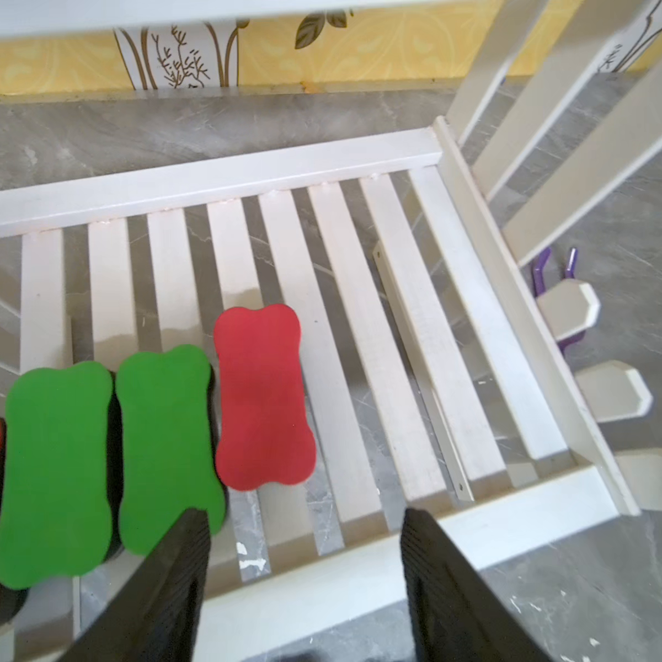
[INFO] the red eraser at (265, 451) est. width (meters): 0.033
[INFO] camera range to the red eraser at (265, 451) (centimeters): 14.2
